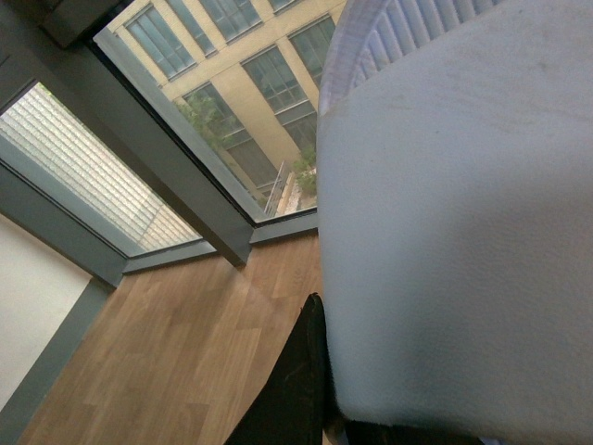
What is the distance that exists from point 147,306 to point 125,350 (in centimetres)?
18.6

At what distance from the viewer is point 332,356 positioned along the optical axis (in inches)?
3.02

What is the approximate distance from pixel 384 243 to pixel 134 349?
136.6 cm

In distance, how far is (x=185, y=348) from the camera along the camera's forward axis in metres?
1.108

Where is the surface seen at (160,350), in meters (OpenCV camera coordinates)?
(-0.428, 0.389, 1.165)

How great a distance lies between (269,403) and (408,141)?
5.5cm

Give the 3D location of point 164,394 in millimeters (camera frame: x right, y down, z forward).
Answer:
(-365, 462, 1019)

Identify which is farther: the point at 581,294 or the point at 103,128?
the point at 103,128

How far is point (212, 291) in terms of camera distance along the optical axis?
1234 millimetres

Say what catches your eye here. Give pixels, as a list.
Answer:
- white sole (445,232)

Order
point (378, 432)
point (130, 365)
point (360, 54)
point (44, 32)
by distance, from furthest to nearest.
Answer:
point (130, 365), point (44, 32), point (360, 54), point (378, 432)

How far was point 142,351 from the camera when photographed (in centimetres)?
121.4

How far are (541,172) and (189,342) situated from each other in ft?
3.820

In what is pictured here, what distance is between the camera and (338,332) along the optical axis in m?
0.076

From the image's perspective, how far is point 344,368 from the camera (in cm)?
7.3

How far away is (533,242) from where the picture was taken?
0.067 m

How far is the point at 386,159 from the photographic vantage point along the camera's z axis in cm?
7.2

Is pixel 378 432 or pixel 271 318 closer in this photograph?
pixel 378 432
